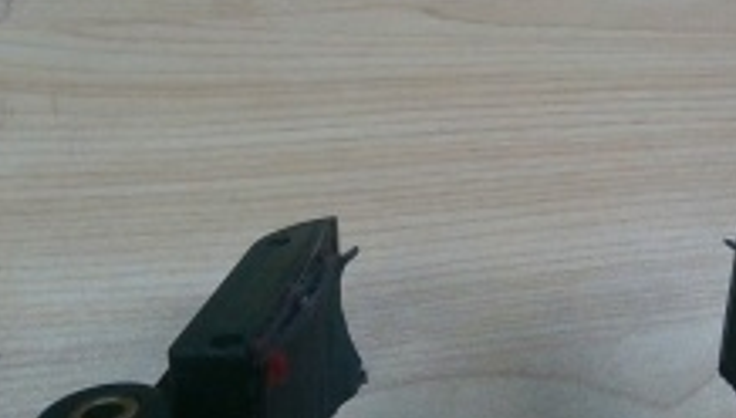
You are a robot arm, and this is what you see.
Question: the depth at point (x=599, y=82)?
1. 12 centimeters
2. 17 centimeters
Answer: 2.

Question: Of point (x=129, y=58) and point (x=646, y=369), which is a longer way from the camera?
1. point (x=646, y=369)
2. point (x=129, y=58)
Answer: 2.

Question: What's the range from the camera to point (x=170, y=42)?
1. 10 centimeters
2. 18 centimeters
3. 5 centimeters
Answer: 2.

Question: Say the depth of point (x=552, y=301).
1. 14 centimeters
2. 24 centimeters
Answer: 1.

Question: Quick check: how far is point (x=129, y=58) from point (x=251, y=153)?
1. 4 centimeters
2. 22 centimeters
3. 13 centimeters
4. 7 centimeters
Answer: 1.

